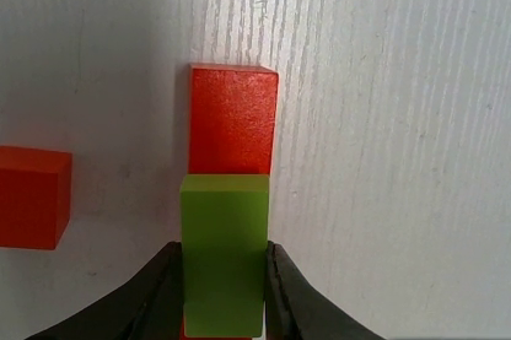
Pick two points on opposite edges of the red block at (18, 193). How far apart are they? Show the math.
True size ~ 3.2 cm
Edges: (16, 246), (21, 147)
Apparent size = sqrt((21 - 16)**2 + (246 - 147)**2) = 99 px
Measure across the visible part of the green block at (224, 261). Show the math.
True size ~ 5.0 cm
Edges: (224, 174), (224, 336)
Apparent size = 336 - 174 = 162 px
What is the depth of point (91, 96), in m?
0.16
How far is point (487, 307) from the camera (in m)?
0.21
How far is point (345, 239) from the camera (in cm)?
18.8
